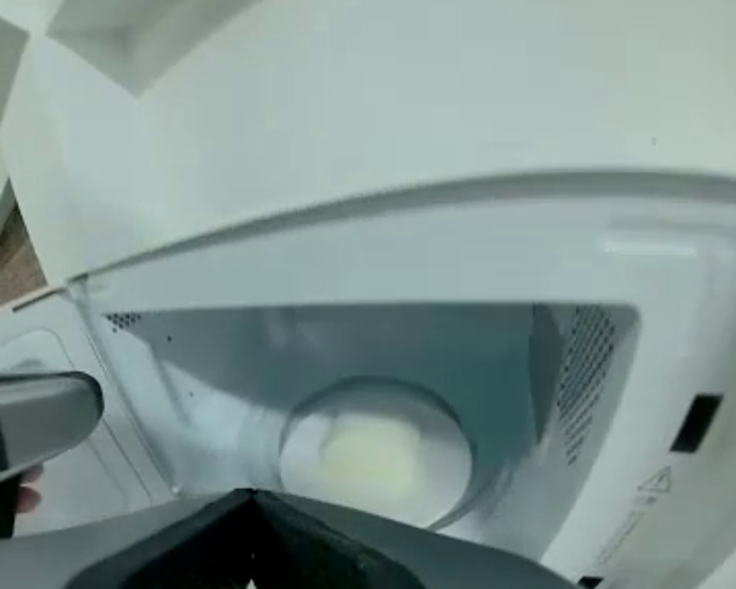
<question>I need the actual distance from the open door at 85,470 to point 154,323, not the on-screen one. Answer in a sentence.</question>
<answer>Point 154,323 lies at a distance from the open door at 85,470 of about 5 inches.</answer>
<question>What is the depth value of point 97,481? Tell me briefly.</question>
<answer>The camera sees point 97,481 at a depth of 6 inches.</answer>
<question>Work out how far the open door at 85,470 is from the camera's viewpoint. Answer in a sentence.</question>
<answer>The open door at 85,470 has a depth from the camera of 6 inches.</answer>
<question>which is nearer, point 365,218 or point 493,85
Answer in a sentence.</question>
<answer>Of point 493,85 and point 365,218, the one nearer the lens is point 365,218.</answer>
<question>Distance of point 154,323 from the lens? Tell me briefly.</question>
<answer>The image puts point 154,323 at a depth of 8 inches.</answer>
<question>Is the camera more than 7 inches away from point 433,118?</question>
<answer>Yes</answer>
